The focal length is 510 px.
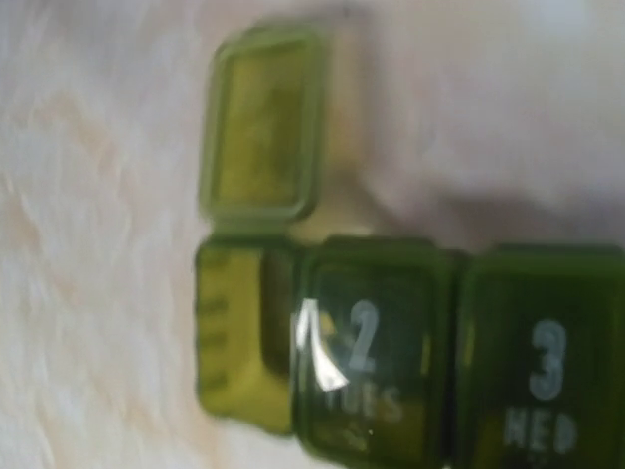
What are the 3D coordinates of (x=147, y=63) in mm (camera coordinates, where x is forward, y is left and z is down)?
(146, 50, -52)

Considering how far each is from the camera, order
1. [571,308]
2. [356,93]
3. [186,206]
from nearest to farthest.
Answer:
[571,308]
[356,93]
[186,206]

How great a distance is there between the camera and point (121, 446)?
0.156m

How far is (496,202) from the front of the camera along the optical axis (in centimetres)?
9.7

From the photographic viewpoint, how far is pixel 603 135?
0.282ft

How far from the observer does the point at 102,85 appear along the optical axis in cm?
15.7

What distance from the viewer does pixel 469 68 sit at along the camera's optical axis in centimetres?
9.8

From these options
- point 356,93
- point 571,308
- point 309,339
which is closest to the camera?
point 571,308

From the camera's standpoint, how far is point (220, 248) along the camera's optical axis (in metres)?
0.109

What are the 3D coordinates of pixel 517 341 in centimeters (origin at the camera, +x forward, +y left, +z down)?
(7.0, -3.0, 1.6)

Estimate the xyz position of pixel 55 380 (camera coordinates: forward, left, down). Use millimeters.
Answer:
(176, 98, 55)

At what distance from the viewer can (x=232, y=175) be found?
4.41 inches

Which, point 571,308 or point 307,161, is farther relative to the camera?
point 307,161

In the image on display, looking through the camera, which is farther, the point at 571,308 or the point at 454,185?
the point at 454,185

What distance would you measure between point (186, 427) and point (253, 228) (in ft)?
0.231

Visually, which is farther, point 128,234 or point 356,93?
point 128,234

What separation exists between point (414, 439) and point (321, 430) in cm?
1.8

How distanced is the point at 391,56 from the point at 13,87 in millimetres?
167

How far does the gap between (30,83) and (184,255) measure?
0.110m

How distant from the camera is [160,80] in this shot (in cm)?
14.3

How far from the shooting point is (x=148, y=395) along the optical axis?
149 mm
